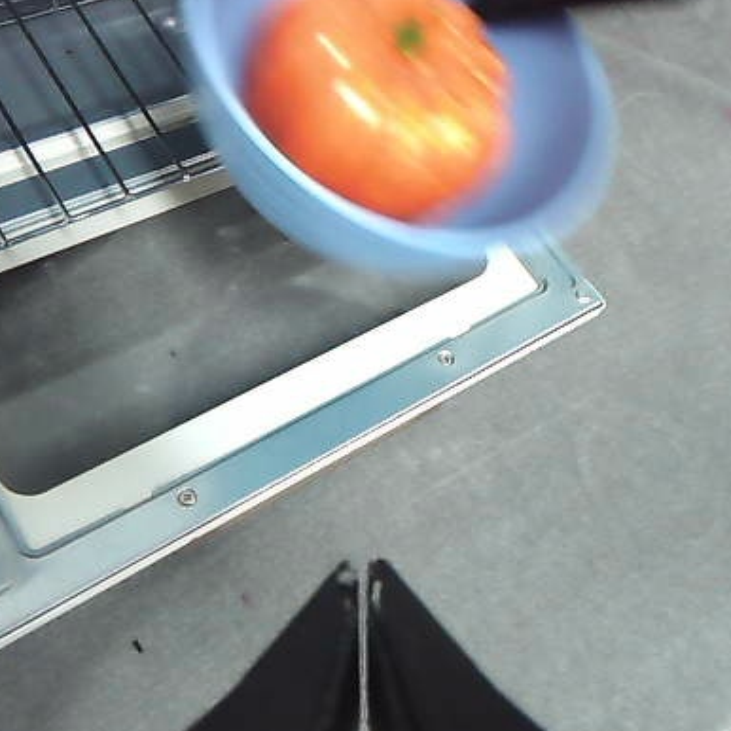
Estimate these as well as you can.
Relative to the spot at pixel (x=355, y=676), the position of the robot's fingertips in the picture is higher.
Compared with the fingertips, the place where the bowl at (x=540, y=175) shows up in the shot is higher.
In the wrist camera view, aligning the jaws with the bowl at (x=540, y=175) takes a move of 5.7 cm right and 3.6 cm up.
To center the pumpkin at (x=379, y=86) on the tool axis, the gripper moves 0.3 cm right and 6.4 cm up.
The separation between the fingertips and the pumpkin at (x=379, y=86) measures 17.6 cm.
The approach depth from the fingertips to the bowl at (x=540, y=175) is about 18.3 cm.
